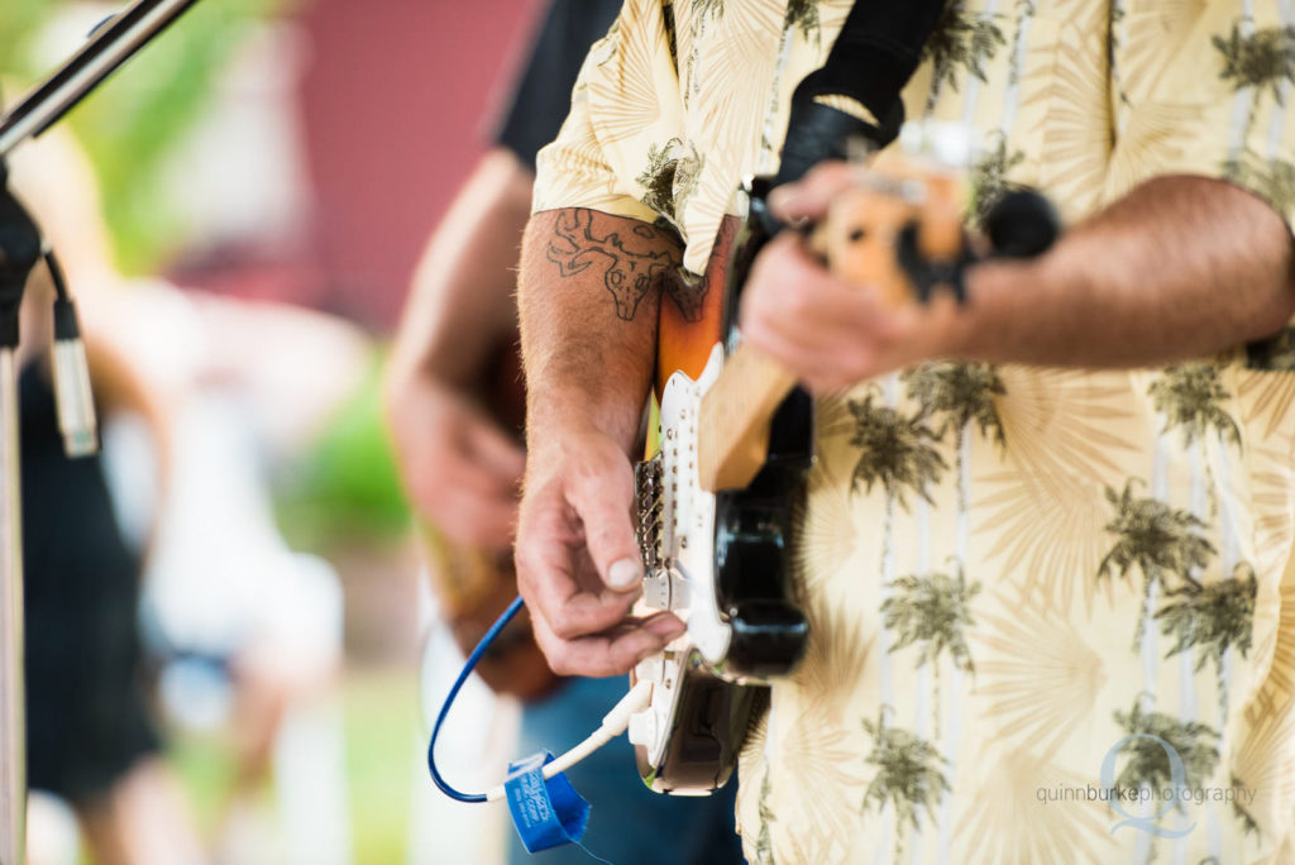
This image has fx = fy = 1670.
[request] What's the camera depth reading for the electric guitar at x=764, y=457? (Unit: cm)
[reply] 85.5
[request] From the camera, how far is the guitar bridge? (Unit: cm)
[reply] 104.6
